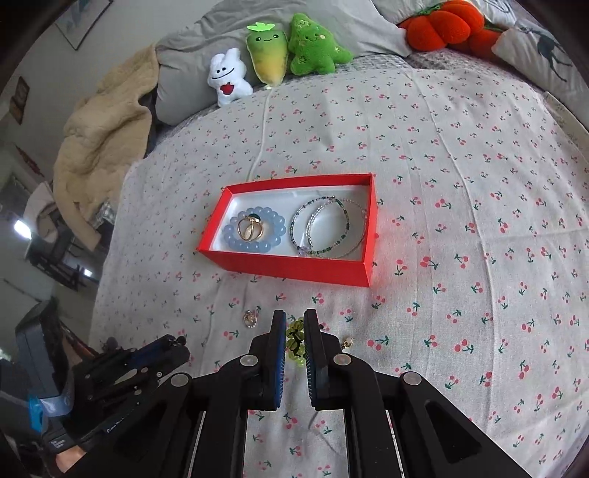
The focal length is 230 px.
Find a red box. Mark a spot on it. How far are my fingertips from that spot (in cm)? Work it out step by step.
Where the fingertips would meet: at (297, 320), depth ≈ 12.9 cm
Red box: at (332, 271), depth ≈ 18.9 cm
Ahead = object depth - fingertip depth = 18.9 - 12.9 = 6.0 cm
Right of the fingertips ≈ 2.9 cm
Down from the fingertips ≈ -2.6 cm
Straight-line distance = √(ahead² + right² + down²) = √(6.0² + 2.9² + (-2.6)²) = 7.2 cm
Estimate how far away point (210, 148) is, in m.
0.410
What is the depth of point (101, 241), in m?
0.888
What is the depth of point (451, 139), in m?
0.237
